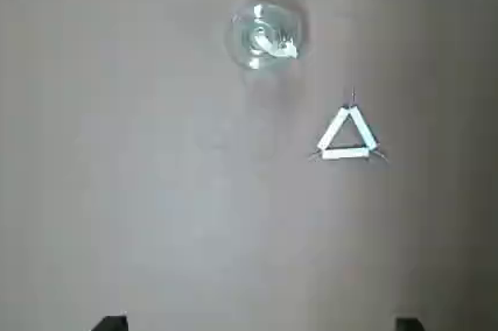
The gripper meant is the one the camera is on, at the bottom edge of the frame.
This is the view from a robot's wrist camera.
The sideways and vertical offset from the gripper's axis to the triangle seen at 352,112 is 7.8 centimetres to the right and 7.9 centimetres up.
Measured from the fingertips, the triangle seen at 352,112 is 41.5 centimetres away.
